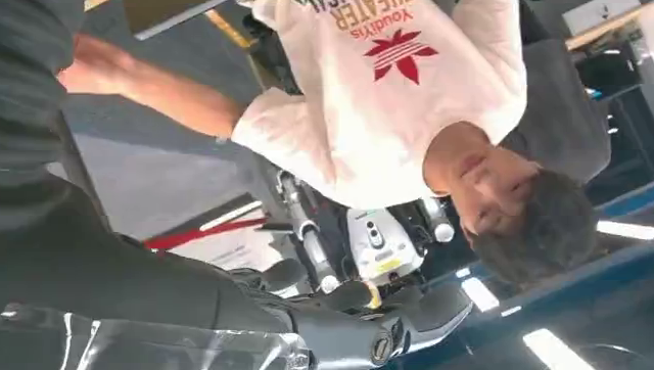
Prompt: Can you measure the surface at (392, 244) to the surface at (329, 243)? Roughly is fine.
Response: 1 foot

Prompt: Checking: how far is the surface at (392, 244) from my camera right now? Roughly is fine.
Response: 6 feet

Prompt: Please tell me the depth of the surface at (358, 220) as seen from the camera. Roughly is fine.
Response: 6 feet

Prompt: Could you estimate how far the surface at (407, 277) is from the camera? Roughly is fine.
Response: 7 feet

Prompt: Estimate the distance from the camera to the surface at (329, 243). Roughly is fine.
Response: 7 feet

